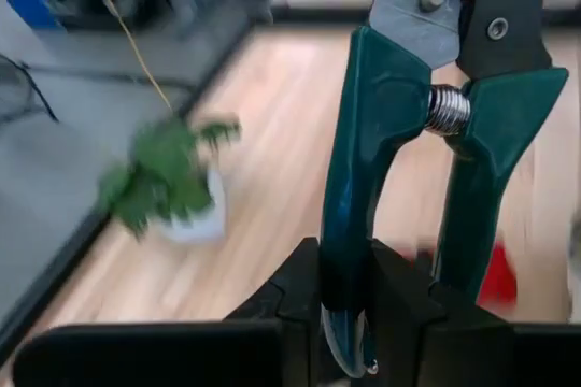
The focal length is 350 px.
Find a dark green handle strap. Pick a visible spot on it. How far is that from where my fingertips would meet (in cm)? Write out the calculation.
Where the fingertips would meet: pixel (343, 257), depth ≈ 11.0 cm
Dark green handle strap: pixel (385, 95), depth ≈ 8.2 cm
Ahead = object depth − fingertip depth = 8.2 − 11.0 = -2.8 cm
Right of the fingertips ≈ 0.8 cm
Down from the fingertips ≈ -4.3 cm
Straight-line distance = √(ahead² + right² + down²) = √((-2.8)² + 0.8² + (-4.3)²) = 5.2 cm
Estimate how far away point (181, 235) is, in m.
0.39
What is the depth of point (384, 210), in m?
0.39
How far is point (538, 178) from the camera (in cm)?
37.8
